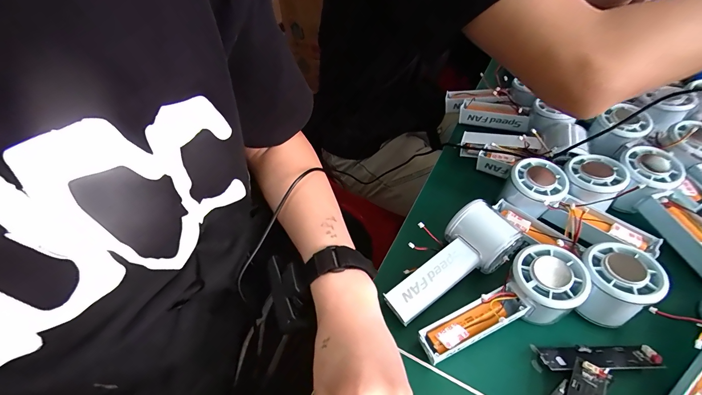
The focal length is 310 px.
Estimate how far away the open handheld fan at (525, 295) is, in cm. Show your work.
Edges: (430, 363), (580, 259)
Physical span ≈ 16.7 cm
Span in pixels = √((580 - 430)² + (363 - 259)²) = 183 px
Depth = focal length · physical span / span in pixels = 310 · 16.7 / 183 = 28.3 cm
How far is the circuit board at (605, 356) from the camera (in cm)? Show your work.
Edges: (539, 357), (662, 357)
Physical span ≈ 10.5 cm
Span in pixels = 662 - 539 = 123 px
Depth = focal length · physical span / span in pixels = 310 · 10.5 / 123 = 26.5 cm
